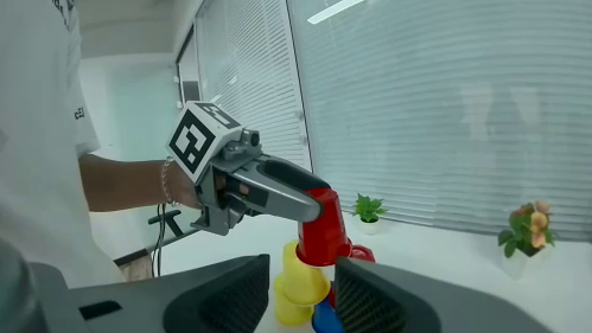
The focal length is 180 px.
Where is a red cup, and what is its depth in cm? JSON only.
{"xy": [320, 225], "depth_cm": 17.9}
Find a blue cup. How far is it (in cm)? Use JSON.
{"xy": [325, 321], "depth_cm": 21.7}
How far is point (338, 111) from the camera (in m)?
0.575
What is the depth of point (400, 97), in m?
0.433
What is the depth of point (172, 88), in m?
1.825
